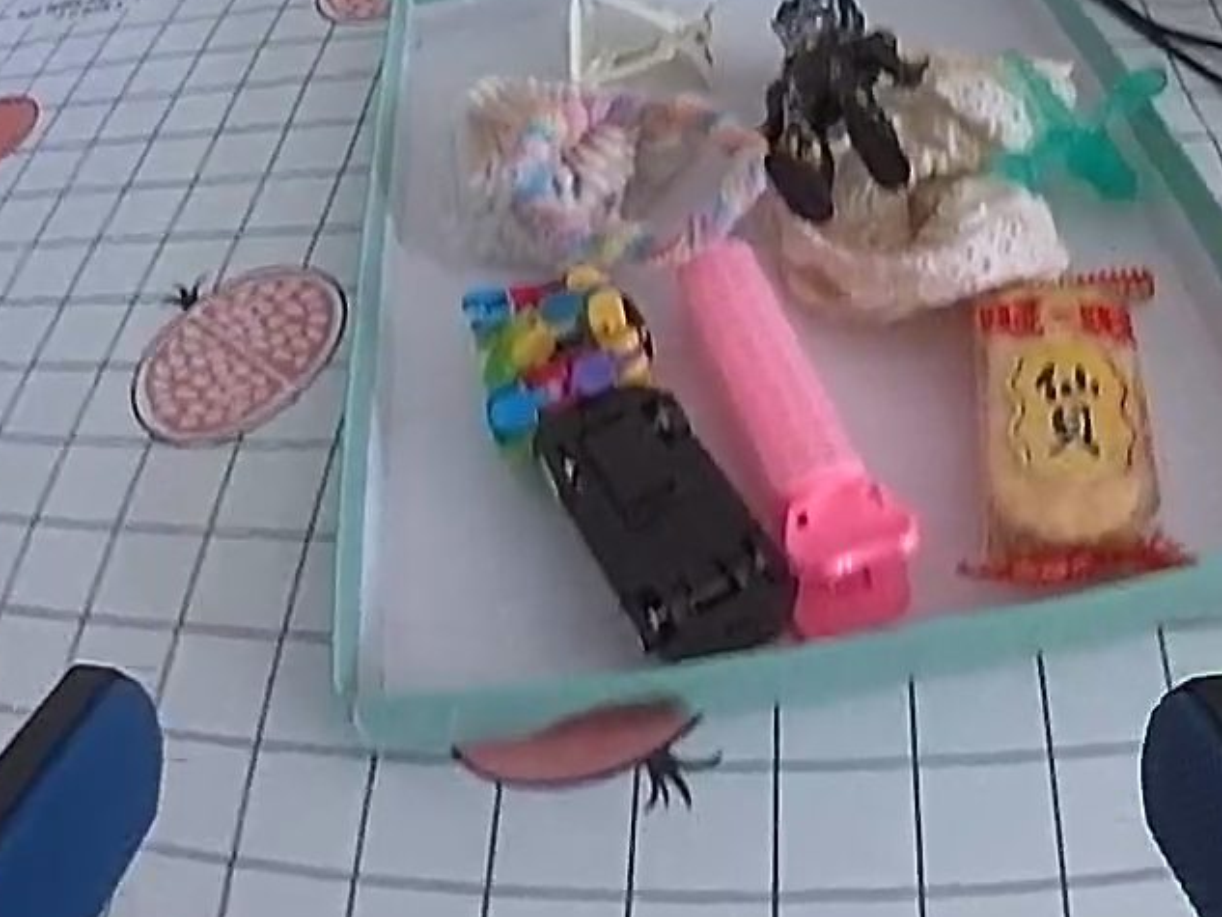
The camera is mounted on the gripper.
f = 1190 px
> I need the width of the black toy car.
(a) 3.5 centimeters
(b) 7.5 centimeters
(a) 3.5 centimeters
> Which is further into the scene, the pastel scrunchie or the pink clip seen at (794,435)?
(a) the pastel scrunchie
(b) the pink clip
(a) the pastel scrunchie
> Which sits in front relative to the camera, the white clip seen at (632,27) or the colourful bead toy?
(a) the colourful bead toy
(b) the white clip
(a) the colourful bead toy
> distance from the black toy car seen at (659,514) to the pastel scrunchie seen at (553,174)?
(a) 6.3 centimeters
(b) 3.5 centimeters
(c) 11.3 centimeters
(c) 11.3 centimeters
> Work out how far the black toy car is from the camera's viewpoint.
(a) 37.3 centimeters
(b) 12.1 centimeters
(c) 25.6 centimeters
(d) 17.6 centimeters
(c) 25.6 centimeters
> Measure how far the white clip seen at (632,27) and the snack packet seen at (1066,435) are from each other.
(a) 36.4 centimeters
(b) 10.1 centimeters
(c) 19.2 centimeters
(c) 19.2 centimeters
